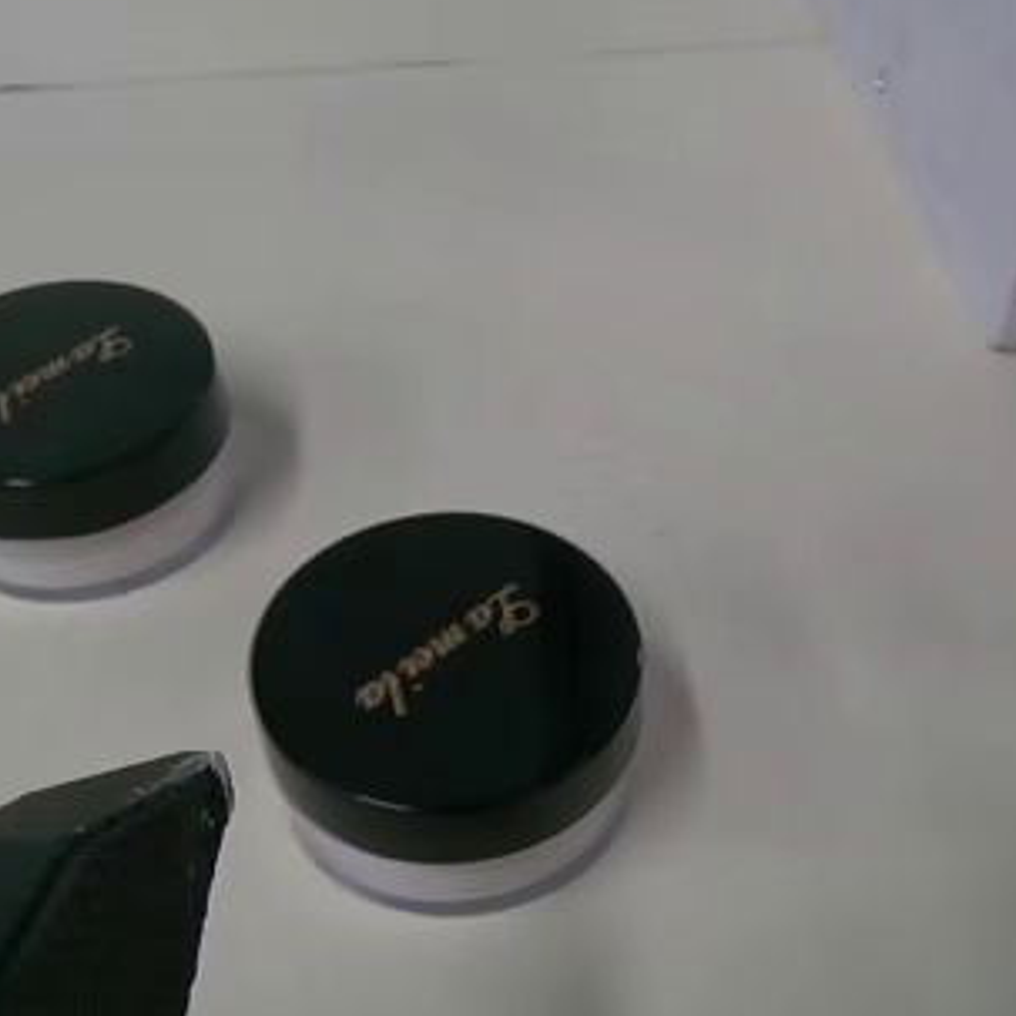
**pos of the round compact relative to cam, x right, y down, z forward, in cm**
(-1.6, -0.4, 18.6)

